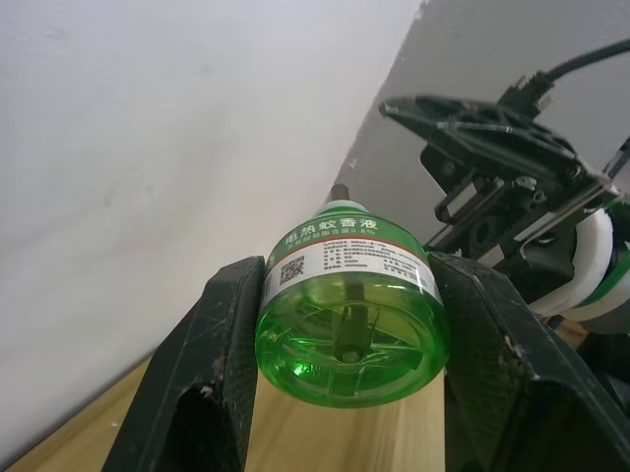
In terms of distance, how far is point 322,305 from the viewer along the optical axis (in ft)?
0.245

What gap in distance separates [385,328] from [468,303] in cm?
1.7

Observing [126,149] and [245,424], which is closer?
[245,424]

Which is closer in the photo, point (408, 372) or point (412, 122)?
point (408, 372)

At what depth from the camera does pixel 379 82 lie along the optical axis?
611mm

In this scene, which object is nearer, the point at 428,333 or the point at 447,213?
the point at 428,333

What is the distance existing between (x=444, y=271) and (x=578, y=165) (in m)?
0.077

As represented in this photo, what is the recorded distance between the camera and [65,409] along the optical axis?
269 millimetres

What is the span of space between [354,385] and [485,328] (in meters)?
0.035

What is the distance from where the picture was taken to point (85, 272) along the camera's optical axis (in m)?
0.219

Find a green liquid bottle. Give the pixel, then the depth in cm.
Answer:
(348,321), 7.7 cm

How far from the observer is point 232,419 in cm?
6.2

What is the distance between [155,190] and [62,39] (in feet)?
0.346

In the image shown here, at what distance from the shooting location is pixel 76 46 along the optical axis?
152mm

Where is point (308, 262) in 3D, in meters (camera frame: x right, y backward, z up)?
(-0.001, -0.079, -0.005)

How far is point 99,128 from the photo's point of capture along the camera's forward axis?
0.181 metres

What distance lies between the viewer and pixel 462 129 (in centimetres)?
10.9

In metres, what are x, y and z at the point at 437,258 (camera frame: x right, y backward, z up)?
(0.029, -0.089, -0.005)
